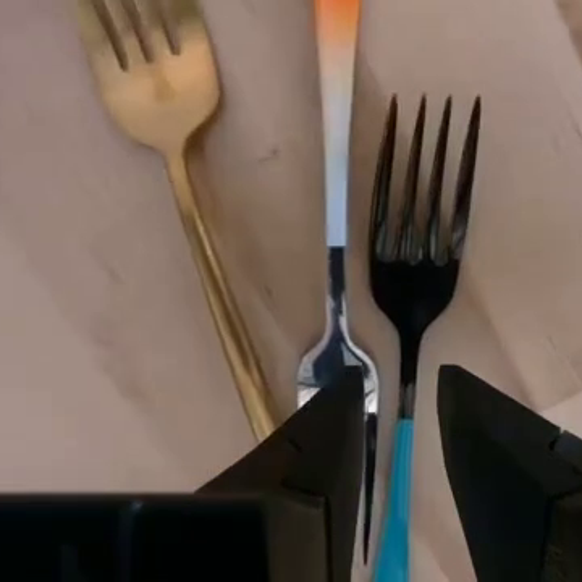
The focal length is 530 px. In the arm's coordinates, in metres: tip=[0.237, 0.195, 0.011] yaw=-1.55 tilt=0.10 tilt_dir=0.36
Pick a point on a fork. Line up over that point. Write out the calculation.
Fork: pixel (414, 261)
Spot straight below the gripper: (405, 353)
Gap right in the picture: about 0.001 m
Gap up in the picture: about 0.023 m
Picture right, in the arm's axes = (cos(yaw), sin(yaw)) = (cos(-1.55), sin(-1.55)) = (0.021, -1.000)
Picture up, in the arm's axes = (-sin(yaw), cos(yaw)) = (1.000, 0.021)
Move = gap right * picture right + gap up * picture up = 0.001 * (0.021, -1.000) + 0.023 * (1.000, 0.021) = (0.023, -0.001) m
New position = tip + move = (0.237, 0.195) + (0.023, -0.001) = (0.260, 0.194) m
Length of the move = sqrt(0.023^2 + (-0.001)^2) = 0.023 m
Already lined up (within 0.02 m)? 0.023 >= 0.02, so no
